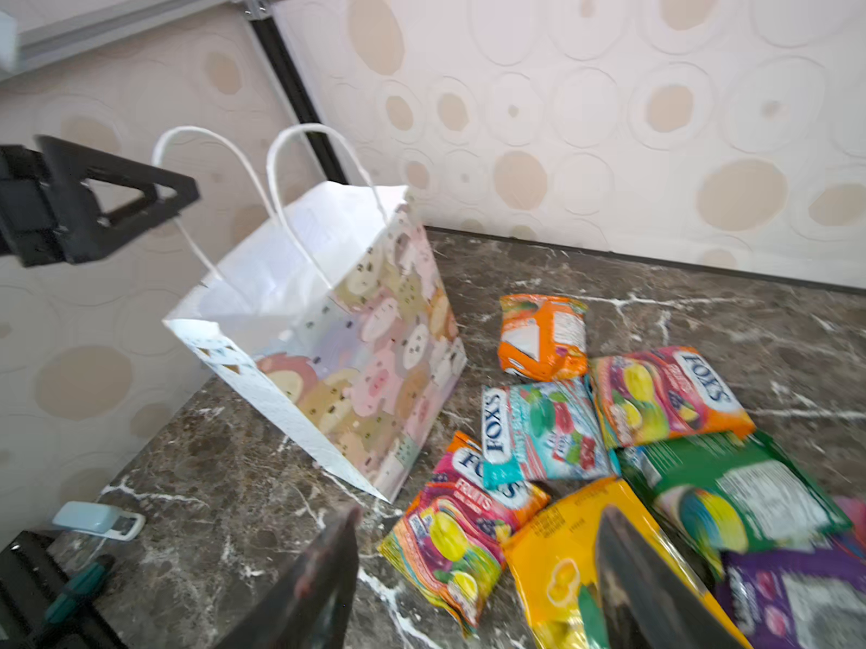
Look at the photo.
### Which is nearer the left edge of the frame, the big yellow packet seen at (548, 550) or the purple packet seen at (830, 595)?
the big yellow packet

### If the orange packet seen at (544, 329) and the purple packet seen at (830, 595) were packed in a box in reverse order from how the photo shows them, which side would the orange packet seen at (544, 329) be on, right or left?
right

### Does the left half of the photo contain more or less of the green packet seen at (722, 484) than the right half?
less

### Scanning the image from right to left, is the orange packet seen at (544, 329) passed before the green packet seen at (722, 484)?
no

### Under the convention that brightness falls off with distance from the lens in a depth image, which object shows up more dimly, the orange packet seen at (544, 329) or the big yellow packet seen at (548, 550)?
the orange packet

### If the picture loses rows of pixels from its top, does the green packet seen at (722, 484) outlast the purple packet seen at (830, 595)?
no

